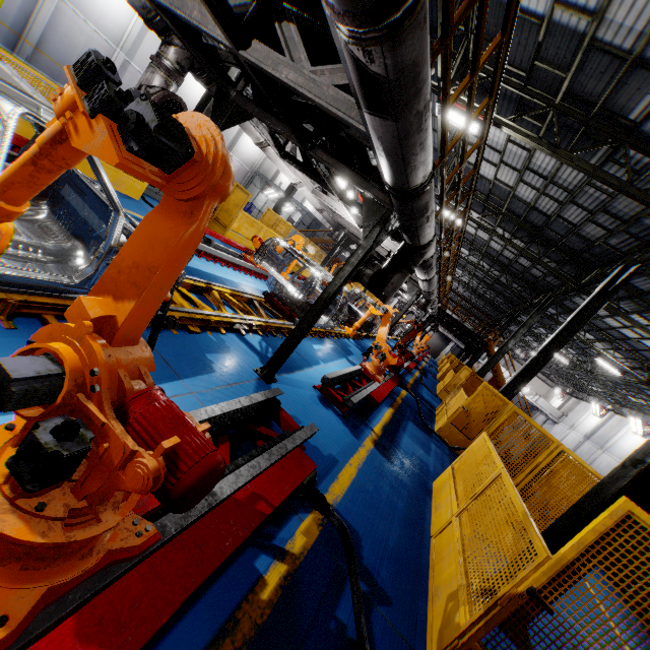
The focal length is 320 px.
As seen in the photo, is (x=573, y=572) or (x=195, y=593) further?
(x=573, y=572)

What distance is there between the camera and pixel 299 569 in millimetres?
2854

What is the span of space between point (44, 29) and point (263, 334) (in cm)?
2509

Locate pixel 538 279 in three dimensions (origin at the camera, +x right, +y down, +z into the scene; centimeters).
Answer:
(1325, -280, 2014)

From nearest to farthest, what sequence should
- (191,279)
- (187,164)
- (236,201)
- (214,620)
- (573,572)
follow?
(187,164) < (214,620) < (573,572) < (191,279) < (236,201)

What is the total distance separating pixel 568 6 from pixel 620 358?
23481 millimetres

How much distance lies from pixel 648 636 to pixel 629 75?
9.79 metres

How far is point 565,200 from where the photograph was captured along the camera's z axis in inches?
472

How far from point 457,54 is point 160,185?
11038 millimetres

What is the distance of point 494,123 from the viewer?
361 inches

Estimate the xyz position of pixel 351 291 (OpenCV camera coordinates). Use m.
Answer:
(1.27, -1.56, 15.36)

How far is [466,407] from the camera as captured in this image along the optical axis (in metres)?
10.2

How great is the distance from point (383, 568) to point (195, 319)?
14.2 feet

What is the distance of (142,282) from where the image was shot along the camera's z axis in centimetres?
157

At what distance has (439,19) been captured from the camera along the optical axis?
295 inches

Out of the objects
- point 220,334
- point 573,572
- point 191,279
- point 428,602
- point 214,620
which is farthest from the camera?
point 191,279

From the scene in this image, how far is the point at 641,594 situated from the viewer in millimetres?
2449

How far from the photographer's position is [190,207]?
1.63 meters

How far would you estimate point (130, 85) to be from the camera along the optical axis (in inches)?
914

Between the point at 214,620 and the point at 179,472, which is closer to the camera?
the point at 179,472

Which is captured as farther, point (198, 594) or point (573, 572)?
point (573, 572)

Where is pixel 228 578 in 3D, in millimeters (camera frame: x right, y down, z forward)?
(-712, 1861, 2387)

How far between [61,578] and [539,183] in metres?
15.5
